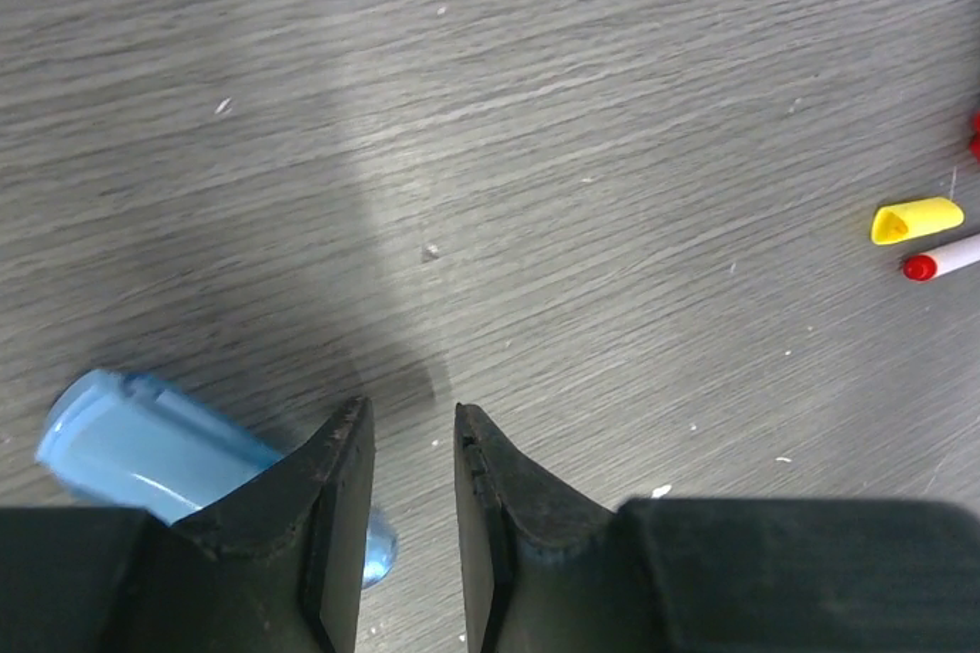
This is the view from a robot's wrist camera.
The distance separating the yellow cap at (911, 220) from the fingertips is 0.182 meters.
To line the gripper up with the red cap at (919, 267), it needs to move 0.181 meters right.
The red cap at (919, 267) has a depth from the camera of 0.216 meters.
